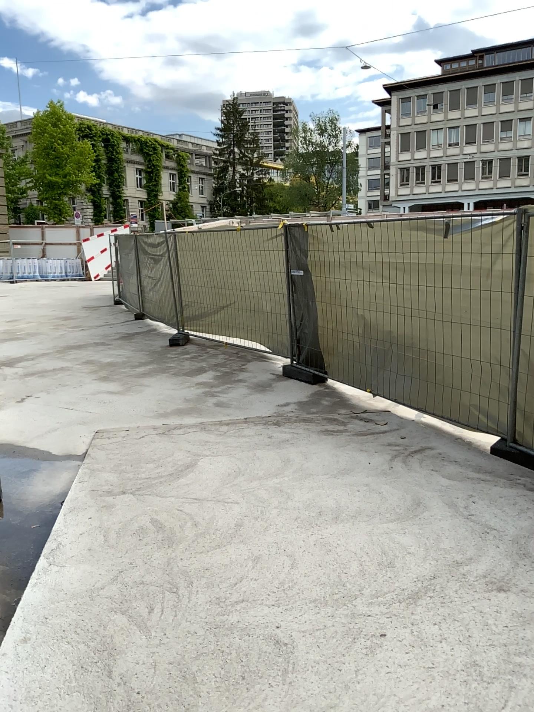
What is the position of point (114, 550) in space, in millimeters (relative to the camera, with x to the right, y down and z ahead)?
(-826, 1055, 3176)

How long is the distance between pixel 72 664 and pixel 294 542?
1.33 metres

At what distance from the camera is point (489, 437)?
4992 mm

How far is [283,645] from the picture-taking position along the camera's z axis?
7.62 feet

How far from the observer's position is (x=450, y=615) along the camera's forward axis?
8.25 feet

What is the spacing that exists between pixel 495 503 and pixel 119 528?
2285 mm

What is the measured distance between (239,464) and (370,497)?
3.75ft

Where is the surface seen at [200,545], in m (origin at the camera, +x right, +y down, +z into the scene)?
(-0.37, 1.03, 3.20)

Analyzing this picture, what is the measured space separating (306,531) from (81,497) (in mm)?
1586

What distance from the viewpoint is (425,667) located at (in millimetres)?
2184

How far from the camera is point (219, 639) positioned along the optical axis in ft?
7.75

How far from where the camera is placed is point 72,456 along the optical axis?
481cm

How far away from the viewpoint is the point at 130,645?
2.34 m

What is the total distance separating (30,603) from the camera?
266 centimetres

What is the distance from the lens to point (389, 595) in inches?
105

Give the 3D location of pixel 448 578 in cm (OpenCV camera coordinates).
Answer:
(85, 106, 281)
